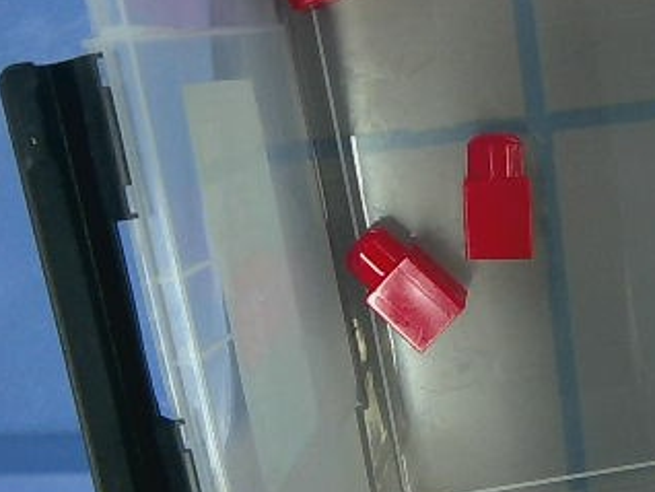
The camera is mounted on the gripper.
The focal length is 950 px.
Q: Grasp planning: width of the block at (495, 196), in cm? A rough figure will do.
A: 3 centimeters.
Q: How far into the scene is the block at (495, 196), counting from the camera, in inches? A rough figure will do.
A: 17 inches.
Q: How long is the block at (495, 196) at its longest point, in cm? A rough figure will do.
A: 6 centimeters.
